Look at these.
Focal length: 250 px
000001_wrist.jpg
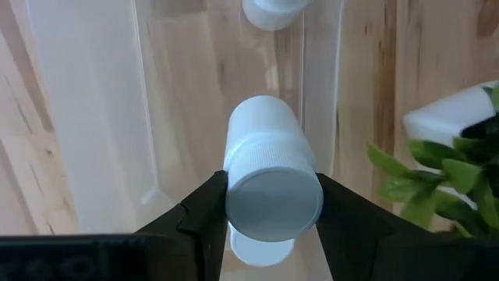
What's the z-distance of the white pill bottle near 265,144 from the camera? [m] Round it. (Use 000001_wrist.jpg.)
0.10

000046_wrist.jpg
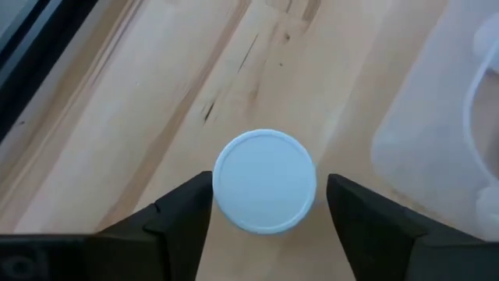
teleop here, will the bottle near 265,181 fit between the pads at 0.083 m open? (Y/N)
Y.

